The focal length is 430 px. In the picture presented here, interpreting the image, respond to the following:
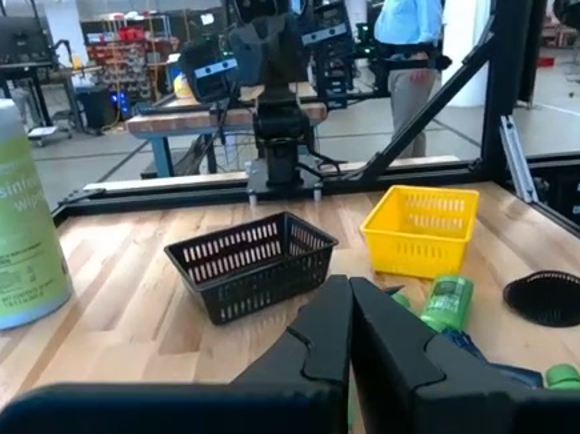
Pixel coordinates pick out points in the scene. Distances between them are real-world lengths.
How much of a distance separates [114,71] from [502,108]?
4729mm

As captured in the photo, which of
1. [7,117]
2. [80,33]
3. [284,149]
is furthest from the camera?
[80,33]

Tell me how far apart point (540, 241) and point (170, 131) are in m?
1.432

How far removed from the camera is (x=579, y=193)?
0.735 m

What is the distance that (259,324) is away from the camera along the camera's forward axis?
1.359 feet

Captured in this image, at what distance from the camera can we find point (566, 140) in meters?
3.137

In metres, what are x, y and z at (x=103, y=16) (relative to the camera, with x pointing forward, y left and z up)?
(4.503, 1.884, 2.029)

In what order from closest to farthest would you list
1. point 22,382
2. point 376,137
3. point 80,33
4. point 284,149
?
point 22,382 → point 284,149 → point 376,137 → point 80,33

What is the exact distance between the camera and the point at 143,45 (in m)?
4.597

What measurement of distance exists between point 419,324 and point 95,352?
39.2 cm

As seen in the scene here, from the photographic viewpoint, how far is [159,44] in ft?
15.119

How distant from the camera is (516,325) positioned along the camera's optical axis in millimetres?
376

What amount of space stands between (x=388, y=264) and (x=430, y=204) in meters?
0.136

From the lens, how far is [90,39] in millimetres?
4541

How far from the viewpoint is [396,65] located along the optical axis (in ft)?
5.625

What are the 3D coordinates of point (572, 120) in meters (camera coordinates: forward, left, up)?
(3.619, -2.451, 0.838)

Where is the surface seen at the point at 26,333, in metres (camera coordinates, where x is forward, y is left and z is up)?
(0.434, 0.260, -0.116)

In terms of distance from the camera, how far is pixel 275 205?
0.705 meters

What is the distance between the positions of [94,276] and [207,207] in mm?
237

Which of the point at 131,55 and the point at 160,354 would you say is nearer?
the point at 160,354

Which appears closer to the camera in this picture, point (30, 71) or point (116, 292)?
point (116, 292)

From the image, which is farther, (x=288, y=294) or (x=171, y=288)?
(x=171, y=288)

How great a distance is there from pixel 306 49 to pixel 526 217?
38.0 centimetres
